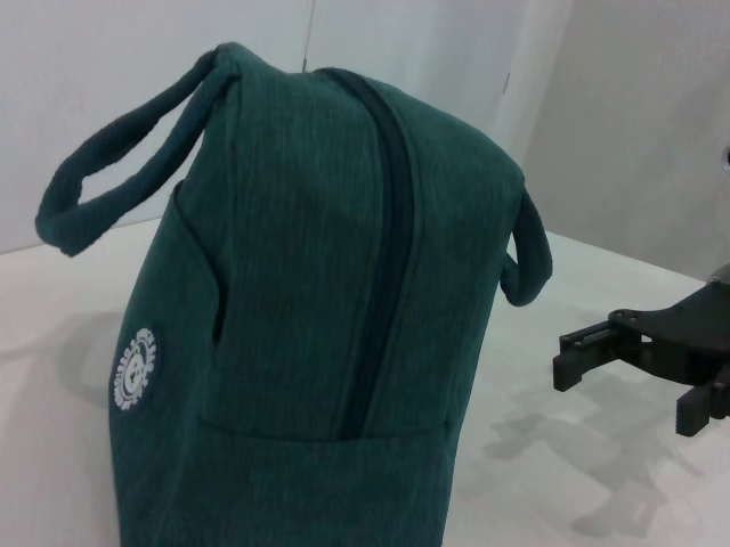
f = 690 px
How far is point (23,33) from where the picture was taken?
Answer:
448 mm
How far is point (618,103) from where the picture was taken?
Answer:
1574 mm
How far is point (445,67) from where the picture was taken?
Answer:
1059 mm
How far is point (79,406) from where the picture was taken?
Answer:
361 mm
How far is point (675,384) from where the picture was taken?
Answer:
544 mm
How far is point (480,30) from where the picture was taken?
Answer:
1125 mm
